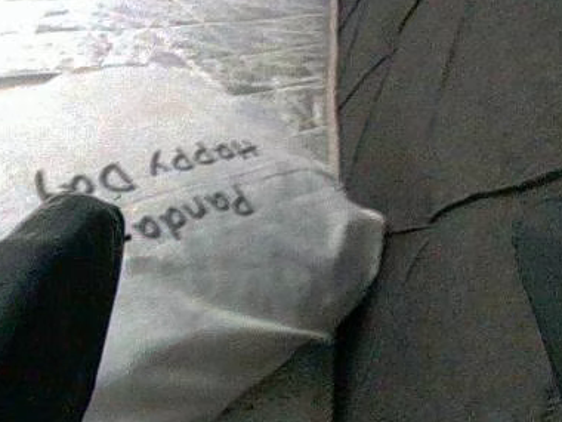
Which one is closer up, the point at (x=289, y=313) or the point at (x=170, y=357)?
point at (x=170, y=357)
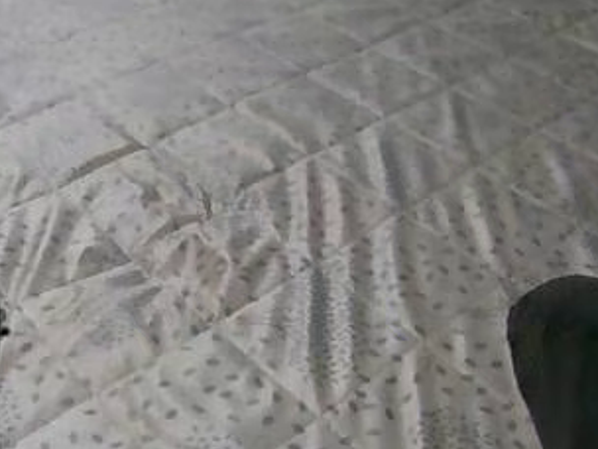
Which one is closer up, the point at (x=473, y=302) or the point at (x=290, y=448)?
point at (x=290, y=448)
